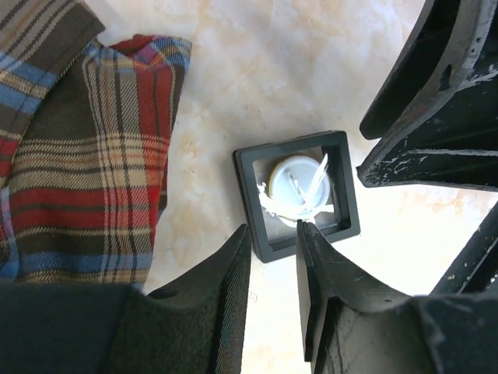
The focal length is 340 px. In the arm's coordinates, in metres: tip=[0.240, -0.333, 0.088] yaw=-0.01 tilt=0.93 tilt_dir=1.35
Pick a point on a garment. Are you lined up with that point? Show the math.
Garment: at (59, 103)
Going straight down, the gripper lands at: (246, 220)
Offset right in the picture ≈ -0.097 m
Offset up in the picture ≈ 0.058 m
Picture right, in the arm's axes = (cos(yaw), sin(yaw)) = (cos(-0.01), sin(-0.01)) = (1.000, -0.010)
Picture up, in the arm's axes = (-sin(yaw), cos(yaw)) = (0.010, 1.000)
Move = offset right × picture right + offset up × picture up = -0.097 × (1.000, -0.010) + 0.058 × (0.010, 1.000) = (-0.096, 0.059) m
Goal = tip + move = (0.240, -0.333) + (-0.096, 0.059) = (0.144, -0.274) m
Distance to move = √((-0.096)² + 0.059²) = 0.113 m
Lined up (within 0.02 m)? 0.113 ≥ 0.02, so no
